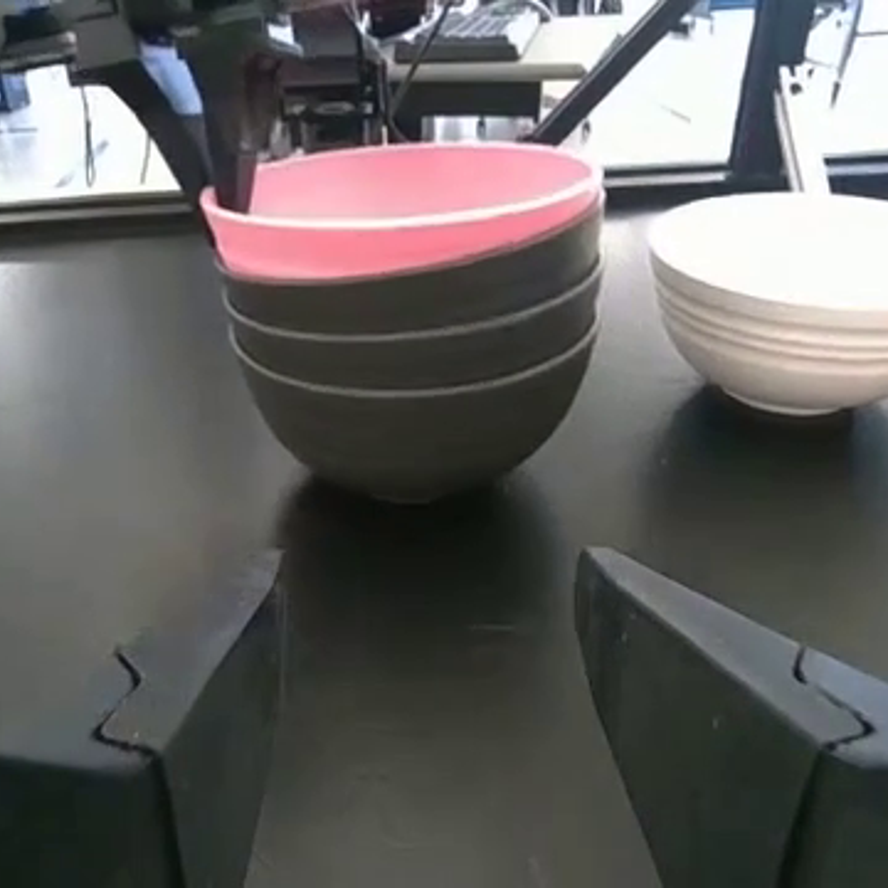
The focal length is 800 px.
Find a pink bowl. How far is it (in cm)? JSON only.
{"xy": [358, 230], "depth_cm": 25.3}
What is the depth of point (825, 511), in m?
0.33
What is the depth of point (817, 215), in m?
0.42
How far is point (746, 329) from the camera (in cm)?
34.1
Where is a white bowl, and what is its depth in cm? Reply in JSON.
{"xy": [802, 329], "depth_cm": 32.7}
